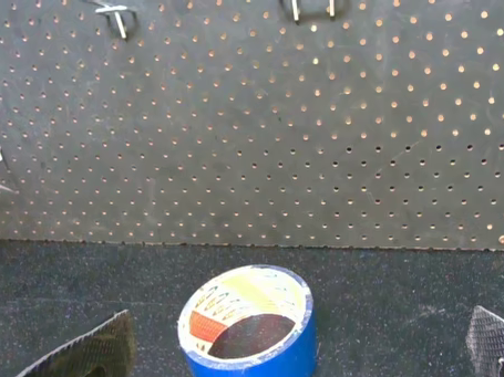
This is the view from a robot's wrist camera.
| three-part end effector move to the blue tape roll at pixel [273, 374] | 1.9 centimetres to the left / 11.9 centimetres down / 6.8 centimetres forward |
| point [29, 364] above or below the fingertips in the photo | below |
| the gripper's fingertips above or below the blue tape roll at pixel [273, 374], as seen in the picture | above |
